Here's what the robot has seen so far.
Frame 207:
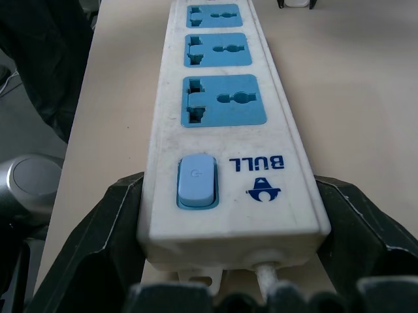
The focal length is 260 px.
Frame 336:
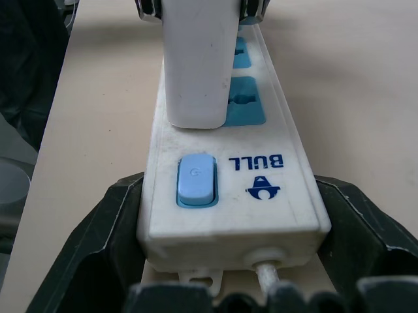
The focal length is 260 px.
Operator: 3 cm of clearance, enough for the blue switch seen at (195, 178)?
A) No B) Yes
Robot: B
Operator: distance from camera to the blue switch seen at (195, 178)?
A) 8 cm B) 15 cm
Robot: A
